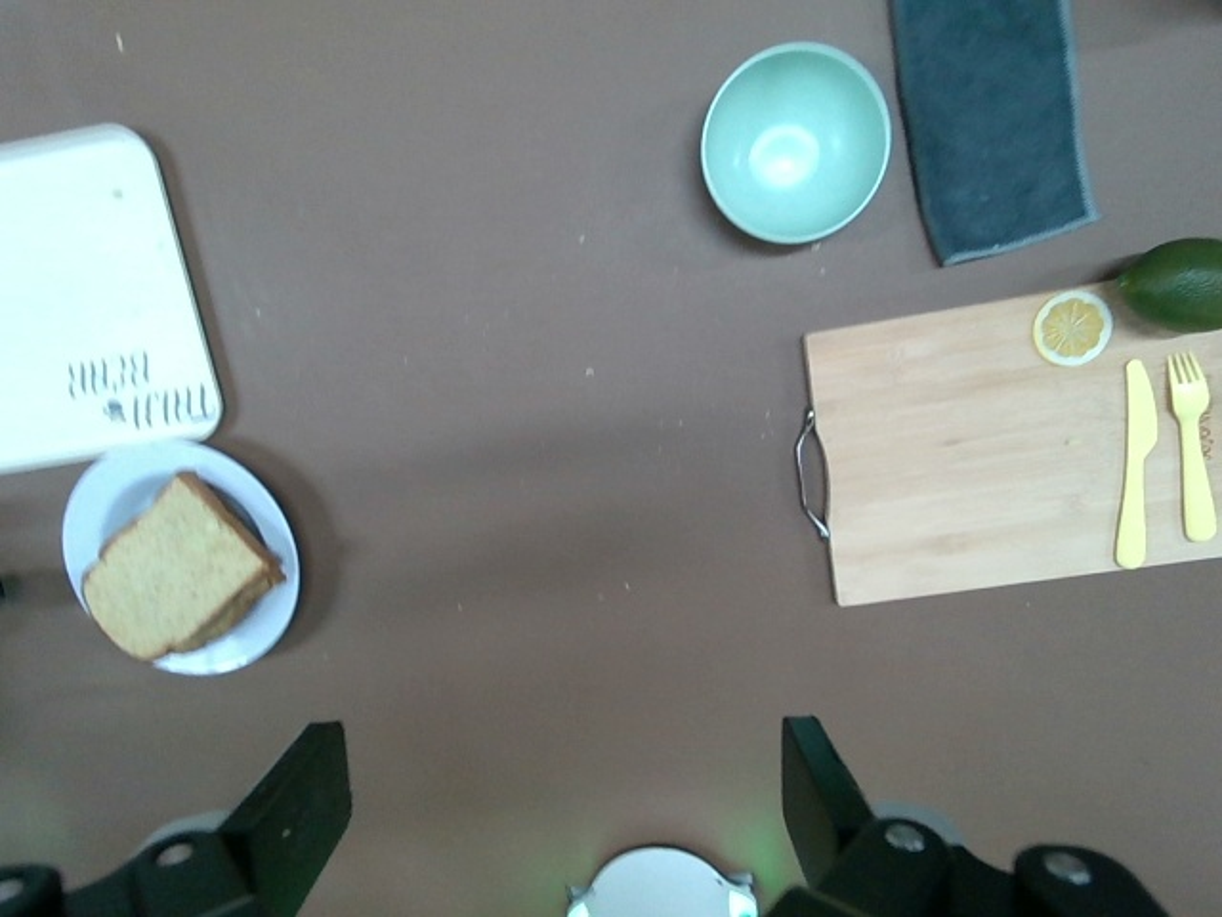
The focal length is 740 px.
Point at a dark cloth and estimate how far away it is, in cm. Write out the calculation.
Location: (990, 119)
Opposite edges: (906, 134), (1078, 112)
Span in the image = sqrt((1078 - 906)^2 + (134 - 112)^2) = 173 px
True span ≈ 12.7 cm
Depth = focal length * true span / span in the image = 740 * 12.7 / 173 = 54.3 cm
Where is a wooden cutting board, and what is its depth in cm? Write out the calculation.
Location: (993, 449)
Opposite edges: (1007, 301), (1041, 579)
Span in the image = sqrt((1041 - 1007)^2 + (579 - 301)^2) = 280 px
True span ≈ 23.6 cm
Depth = focal length * true span / span in the image = 740 * 23.6 / 280 = 62.4 cm
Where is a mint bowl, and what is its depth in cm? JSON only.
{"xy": [795, 142], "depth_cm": 56.7}
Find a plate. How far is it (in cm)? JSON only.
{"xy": [105, 516], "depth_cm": 66.8}
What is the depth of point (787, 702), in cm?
67.5
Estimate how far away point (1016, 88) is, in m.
0.551
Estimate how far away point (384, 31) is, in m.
0.585
